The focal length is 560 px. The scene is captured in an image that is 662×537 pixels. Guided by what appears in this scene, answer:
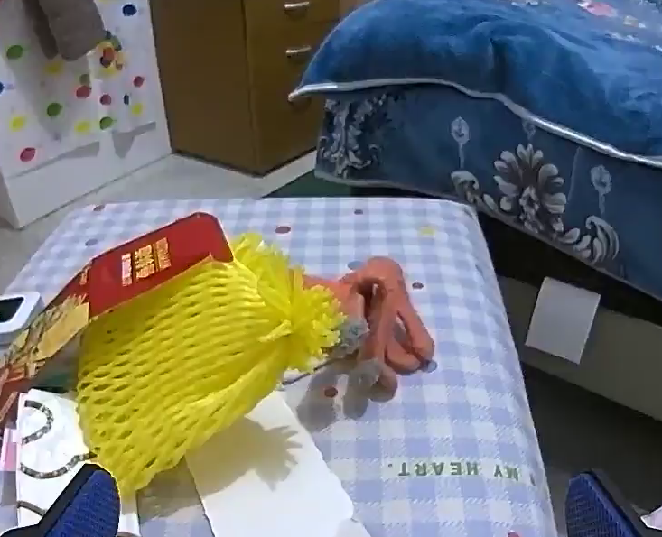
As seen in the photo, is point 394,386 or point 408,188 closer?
point 394,386

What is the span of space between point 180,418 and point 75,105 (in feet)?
5.045

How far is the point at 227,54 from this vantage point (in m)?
1.508

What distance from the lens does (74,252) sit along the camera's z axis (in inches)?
20.98

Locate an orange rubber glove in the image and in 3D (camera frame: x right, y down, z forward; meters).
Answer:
[389, 311], at (0.037, 0.027, 0.353)

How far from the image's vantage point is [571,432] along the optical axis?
826 millimetres

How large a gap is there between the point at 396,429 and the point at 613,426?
0.677m

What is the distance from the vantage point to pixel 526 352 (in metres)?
0.740

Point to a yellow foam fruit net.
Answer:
(191, 374)

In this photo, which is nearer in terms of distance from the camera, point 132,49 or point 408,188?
point 408,188

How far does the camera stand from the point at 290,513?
11.15 inches

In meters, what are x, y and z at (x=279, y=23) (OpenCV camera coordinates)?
(-0.148, -0.706, 1.486)

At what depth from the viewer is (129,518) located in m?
0.274

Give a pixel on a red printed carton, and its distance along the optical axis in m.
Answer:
[154,257], 0.332 m

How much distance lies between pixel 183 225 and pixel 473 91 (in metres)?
0.398

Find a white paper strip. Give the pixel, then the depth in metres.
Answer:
(290, 519), 0.280 metres

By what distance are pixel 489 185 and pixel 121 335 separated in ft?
1.607

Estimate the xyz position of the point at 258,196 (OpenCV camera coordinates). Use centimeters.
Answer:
(-20.7, -20.9, 158.6)

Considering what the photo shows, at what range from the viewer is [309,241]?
0.529 meters

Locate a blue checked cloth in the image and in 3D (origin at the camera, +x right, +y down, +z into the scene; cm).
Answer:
(425, 429), at (5.9, 9.9, 33.2)

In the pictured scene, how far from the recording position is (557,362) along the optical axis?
2.380 feet

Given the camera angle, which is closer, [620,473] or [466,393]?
[466,393]
